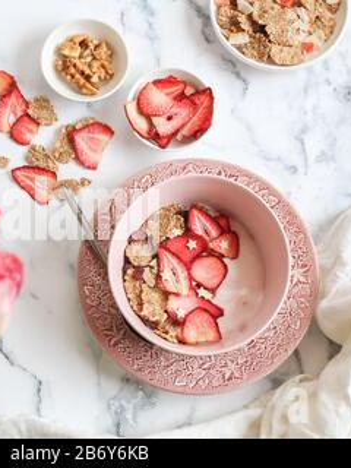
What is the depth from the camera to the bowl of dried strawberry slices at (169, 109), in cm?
108.4
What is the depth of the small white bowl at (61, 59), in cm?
110.0
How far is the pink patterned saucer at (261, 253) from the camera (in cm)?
102.6
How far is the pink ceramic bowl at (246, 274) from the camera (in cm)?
102.9
